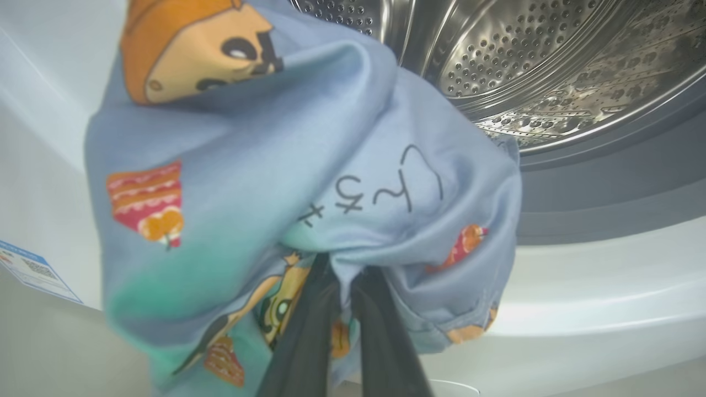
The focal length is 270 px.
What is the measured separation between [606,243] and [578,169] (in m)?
0.040

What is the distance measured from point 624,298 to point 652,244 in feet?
0.147

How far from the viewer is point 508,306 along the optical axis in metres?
0.175

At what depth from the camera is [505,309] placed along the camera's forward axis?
0.577 ft

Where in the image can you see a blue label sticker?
(33, 270)

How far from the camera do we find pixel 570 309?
0.540 feet

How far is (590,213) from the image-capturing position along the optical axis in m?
0.120

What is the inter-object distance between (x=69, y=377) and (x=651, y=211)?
1.525 ft

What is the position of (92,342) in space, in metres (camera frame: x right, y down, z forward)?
(-0.273, 0.158, 0.273)

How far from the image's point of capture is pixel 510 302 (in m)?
0.173

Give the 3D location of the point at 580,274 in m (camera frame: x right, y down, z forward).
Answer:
(0.130, 0.046, 0.150)

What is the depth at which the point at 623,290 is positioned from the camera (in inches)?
5.98

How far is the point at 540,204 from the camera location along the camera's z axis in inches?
5.21

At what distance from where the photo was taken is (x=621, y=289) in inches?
5.98

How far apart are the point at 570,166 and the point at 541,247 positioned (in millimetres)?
50
